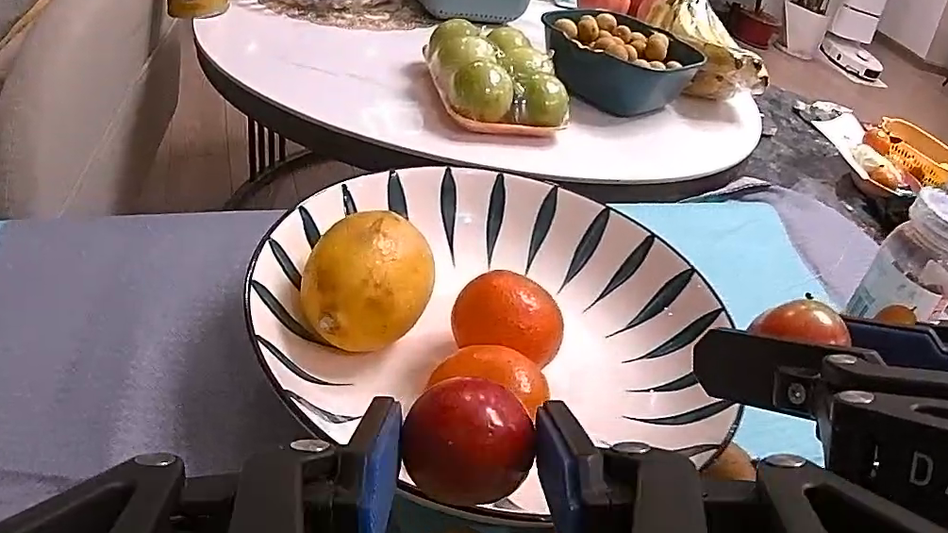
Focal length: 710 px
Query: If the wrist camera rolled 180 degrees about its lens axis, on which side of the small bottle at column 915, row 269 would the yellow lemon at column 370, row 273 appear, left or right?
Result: right
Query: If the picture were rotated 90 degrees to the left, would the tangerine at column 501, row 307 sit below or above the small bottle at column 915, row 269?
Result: below
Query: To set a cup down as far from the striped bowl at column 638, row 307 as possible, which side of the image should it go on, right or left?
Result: left
